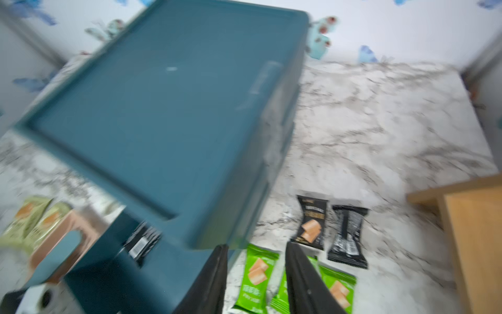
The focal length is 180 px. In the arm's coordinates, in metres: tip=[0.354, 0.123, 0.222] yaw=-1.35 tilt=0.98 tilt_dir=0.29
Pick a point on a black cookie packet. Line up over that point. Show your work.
Black cookie packet: pixel (346, 253)
Going straight down, the gripper lands at: (265, 260)
Offset right in the image ≈ 0.118 m
Offset up in the image ≈ 0.009 m
Image right, in the arm's axes = (cos(yaw), sin(yaw)) = (cos(-1.35), sin(-1.35)) = (0.219, -0.976)
Image up, in the arm's axes = (-sin(yaw), cos(yaw)) = (0.976, 0.219)
Move = offset right × image right + offset up × image up = 0.118 × (0.219, -0.976) + 0.009 × (0.976, 0.219) = (0.035, -0.113) m
Target = tip + move = (0.354, 0.123) + (0.035, -0.113) = (0.389, 0.010) m
Length of the move = √(0.035² + (-0.113)²) = 0.118 m
Lined up already (within 0.02 m)? 0.118 ≥ 0.02, so no
